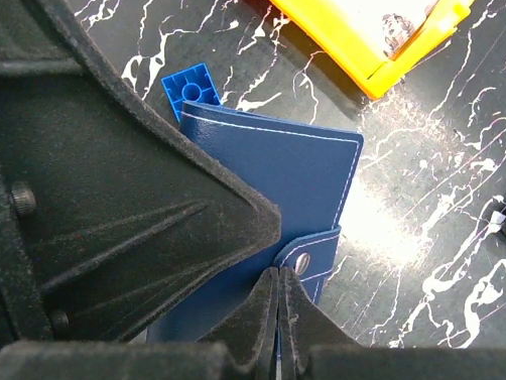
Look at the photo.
What's the distance between the gripper's fingertips and the small blue block? Use mm. 179 mm in a straight line.
